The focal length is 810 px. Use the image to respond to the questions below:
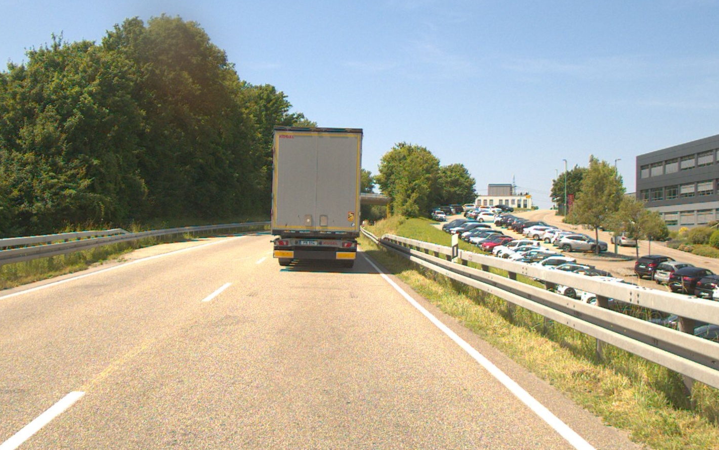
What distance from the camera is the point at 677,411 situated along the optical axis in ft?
22.7

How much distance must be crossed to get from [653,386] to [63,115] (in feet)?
137

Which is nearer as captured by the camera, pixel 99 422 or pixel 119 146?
pixel 99 422

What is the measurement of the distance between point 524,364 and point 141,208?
4968 centimetres

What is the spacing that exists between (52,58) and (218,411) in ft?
142

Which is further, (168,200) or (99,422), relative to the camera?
(168,200)

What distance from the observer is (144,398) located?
23.1 ft

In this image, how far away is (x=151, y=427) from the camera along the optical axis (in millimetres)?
6255

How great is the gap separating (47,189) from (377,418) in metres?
38.1

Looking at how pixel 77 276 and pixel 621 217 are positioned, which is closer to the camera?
pixel 77 276

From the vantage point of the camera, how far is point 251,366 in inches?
342

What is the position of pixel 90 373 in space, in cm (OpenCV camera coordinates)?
(-272, 143, 812)

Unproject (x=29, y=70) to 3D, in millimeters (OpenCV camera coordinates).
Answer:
(-18519, -8230, 44917)

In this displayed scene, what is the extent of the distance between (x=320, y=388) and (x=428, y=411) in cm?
127

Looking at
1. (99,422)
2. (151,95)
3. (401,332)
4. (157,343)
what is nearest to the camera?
(99,422)

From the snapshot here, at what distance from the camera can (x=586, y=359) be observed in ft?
29.9

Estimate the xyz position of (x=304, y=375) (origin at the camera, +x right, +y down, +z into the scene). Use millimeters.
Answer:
(-563, 1460, 8302)

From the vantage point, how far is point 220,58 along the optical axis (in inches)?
2700

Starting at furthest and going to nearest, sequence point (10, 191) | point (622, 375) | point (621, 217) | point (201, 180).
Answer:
point (201, 180) > point (621, 217) > point (10, 191) > point (622, 375)

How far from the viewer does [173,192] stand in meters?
60.7

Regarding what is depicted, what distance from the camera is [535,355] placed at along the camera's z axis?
9.63 metres

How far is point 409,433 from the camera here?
619 centimetres

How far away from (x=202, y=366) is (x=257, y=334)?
2622mm
